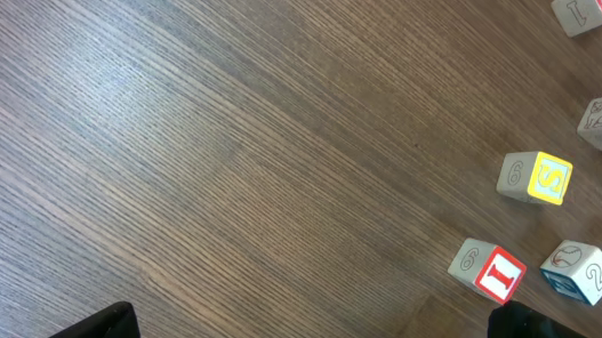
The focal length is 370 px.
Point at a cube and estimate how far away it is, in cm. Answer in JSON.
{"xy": [577, 270], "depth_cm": 25.3}
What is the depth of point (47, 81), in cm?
20.4
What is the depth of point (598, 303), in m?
0.294
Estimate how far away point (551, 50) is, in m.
0.278
